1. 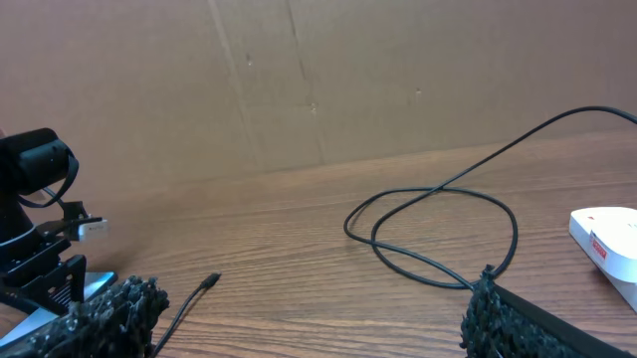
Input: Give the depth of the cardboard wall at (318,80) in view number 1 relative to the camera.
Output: 59.1 cm
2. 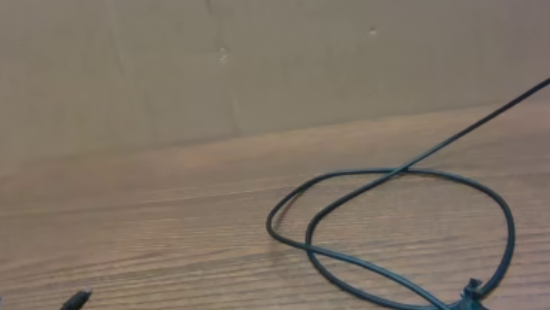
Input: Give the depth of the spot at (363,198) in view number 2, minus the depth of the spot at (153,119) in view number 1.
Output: -24.6 cm
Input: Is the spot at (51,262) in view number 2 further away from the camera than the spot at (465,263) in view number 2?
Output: yes
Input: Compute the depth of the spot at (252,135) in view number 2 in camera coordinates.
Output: 65.1 cm
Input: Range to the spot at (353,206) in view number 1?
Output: 49.0 cm
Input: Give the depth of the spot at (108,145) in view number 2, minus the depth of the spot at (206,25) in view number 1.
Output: 10.3 cm
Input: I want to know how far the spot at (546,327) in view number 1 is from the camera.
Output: 6.5 cm
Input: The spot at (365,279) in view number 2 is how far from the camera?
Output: 36.2 cm
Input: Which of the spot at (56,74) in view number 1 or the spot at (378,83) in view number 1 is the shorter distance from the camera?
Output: the spot at (378,83) in view number 1
